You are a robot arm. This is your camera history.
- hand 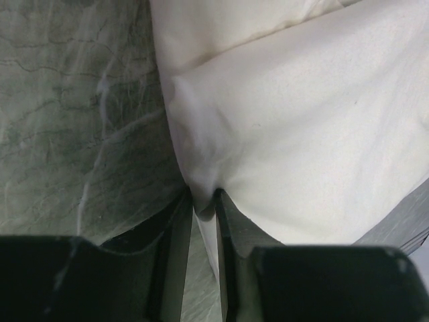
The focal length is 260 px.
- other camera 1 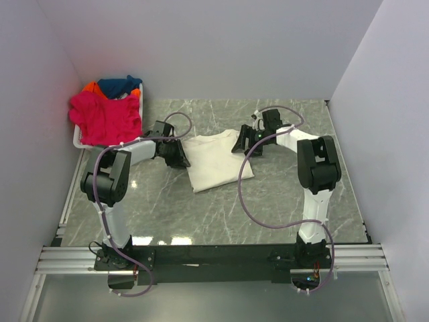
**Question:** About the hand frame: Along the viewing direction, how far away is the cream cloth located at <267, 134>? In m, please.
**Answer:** The cream cloth located at <267, 134> has a depth from the camera of 0.132m.

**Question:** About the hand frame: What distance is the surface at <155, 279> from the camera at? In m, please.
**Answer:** The image puts the surface at <155, 279> at a depth of 0.058m.

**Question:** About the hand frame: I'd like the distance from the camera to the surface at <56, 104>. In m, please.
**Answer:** The z-distance from the camera to the surface at <56, 104> is 0.095m.

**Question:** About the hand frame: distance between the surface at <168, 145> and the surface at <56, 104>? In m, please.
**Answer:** Measured in 3D, the distance from the surface at <168, 145> to the surface at <56, 104> is 0.051m.

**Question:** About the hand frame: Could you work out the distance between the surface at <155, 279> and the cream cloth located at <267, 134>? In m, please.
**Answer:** The cream cloth located at <267, 134> lies at a distance from the surface at <155, 279> of about 0.093m.

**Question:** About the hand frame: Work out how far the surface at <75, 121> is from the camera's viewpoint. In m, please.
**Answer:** The distance from the camera to the surface at <75, 121> comes out to 0.102m.

